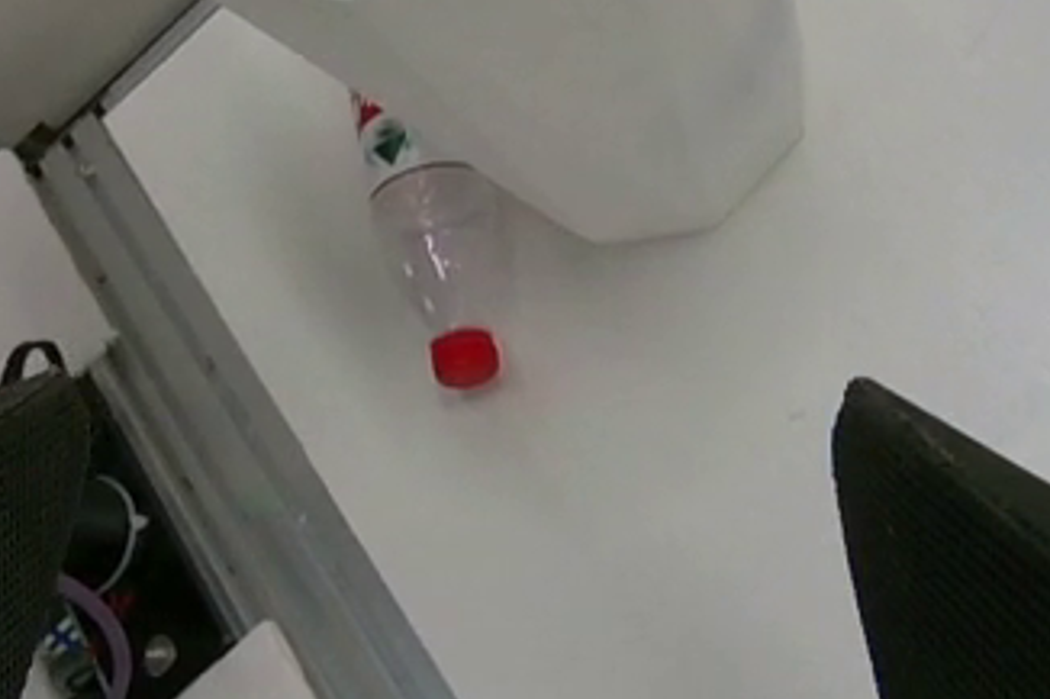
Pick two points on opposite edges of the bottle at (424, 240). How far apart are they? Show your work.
Actual span ≈ 5.8 cm
Endpoints: (383, 247), (498, 228)
Span in the image = √((498 - 383)² + (247 - 228)²) = 117 px
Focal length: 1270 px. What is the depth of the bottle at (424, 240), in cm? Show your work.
Depth = focal length · actual span / span in the image = 1270 · 5.8 / 117 = 63.0 cm
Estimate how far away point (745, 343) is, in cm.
58.7
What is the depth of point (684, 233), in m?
0.61
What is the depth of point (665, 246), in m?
0.62
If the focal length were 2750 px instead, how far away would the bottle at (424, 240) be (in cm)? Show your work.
Depth = focal length · actual span / span in the image = 2750 · 5.8 / 117 = 136.3 cm
